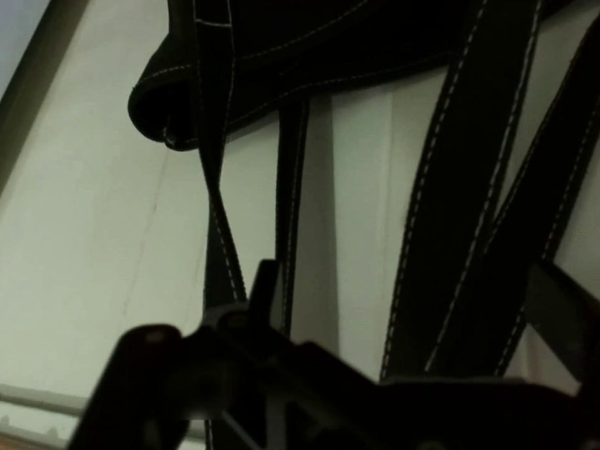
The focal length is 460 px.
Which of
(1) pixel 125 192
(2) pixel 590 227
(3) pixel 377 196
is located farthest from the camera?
(1) pixel 125 192

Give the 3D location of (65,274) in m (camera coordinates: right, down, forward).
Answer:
(-0.254, 0.053, 0.509)

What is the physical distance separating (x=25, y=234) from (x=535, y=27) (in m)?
0.625

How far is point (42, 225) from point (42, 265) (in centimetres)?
6.7

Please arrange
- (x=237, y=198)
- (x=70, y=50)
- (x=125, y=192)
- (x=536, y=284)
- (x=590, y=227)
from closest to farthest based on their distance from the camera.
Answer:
1. (x=536, y=284)
2. (x=590, y=227)
3. (x=237, y=198)
4. (x=125, y=192)
5. (x=70, y=50)

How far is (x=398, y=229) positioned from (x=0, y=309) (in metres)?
0.509

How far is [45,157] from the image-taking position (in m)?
0.669

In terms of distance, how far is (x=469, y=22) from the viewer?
0.599 ft

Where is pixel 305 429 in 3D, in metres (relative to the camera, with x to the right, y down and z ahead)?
(0.001, 0.046, 0.103)

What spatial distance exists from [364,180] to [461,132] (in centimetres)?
14.4

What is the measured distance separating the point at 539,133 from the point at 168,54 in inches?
10.92

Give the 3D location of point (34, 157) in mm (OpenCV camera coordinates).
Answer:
(-389, -99, 689)

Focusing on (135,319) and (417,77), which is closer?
(417,77)

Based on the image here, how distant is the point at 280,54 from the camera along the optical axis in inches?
12.48

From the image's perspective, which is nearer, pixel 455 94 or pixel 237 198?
pixel 455 94

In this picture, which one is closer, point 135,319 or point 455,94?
point 455,94

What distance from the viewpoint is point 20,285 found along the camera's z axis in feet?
1.824

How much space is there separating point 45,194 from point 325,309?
0.487 meters

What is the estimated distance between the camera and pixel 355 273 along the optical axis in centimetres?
29.6

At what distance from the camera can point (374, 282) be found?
0.285m

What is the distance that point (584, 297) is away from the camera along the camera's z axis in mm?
126

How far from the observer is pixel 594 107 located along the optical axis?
231 millimetres

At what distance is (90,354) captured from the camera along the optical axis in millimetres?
422
